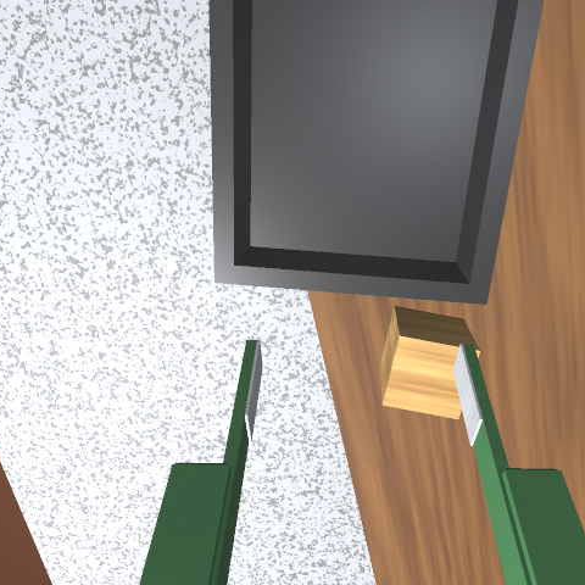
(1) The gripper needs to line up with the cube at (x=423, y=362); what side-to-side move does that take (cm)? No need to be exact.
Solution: right by 2 cm
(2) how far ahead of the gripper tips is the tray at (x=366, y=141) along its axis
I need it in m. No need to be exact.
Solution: around 0.05 m
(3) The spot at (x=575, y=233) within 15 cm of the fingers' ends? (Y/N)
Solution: Y
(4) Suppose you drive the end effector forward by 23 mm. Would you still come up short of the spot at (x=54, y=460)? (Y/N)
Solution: N
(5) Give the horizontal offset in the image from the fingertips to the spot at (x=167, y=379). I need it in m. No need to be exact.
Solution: left by 0.08 m
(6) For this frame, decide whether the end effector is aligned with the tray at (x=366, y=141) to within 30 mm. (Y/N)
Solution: N
